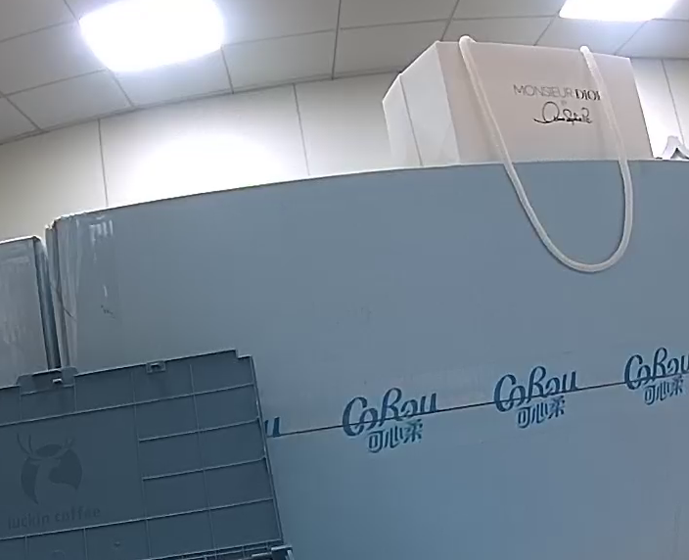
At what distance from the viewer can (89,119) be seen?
417.2 cm

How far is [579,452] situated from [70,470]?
0.916 feet

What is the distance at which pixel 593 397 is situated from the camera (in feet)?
1.338

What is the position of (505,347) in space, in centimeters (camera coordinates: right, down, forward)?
(9.0, 3.6, 40.4)

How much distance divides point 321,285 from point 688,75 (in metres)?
4.707

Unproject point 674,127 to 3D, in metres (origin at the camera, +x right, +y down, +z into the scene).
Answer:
(2.046, -1.033, 4.206)

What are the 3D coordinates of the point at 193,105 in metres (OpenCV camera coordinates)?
(-0.874, -1.063, 4.220)

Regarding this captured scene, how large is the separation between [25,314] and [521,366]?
0.284m

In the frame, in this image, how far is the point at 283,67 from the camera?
4.017 m

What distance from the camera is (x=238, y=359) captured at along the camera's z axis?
0.346m

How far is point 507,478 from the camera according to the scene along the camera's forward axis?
0.393 meters

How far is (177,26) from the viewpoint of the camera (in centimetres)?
333.1

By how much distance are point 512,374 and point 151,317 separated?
20.1 cm

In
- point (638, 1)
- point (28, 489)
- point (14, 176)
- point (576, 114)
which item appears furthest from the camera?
point (14, 176)

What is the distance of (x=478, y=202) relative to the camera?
417 mm

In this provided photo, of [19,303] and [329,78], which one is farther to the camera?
[329,78]

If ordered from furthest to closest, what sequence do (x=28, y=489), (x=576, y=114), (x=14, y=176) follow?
1. (x=14, y=176)
2. (x=576, y=114)
3. (x=28, y=489)

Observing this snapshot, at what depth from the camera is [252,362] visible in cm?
34.6

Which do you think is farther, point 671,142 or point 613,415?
point 671,142

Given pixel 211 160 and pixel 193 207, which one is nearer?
pixel 193 207

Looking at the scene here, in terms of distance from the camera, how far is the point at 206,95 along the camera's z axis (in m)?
4.212

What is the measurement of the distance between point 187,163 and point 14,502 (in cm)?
401.0

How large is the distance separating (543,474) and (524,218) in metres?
0.148
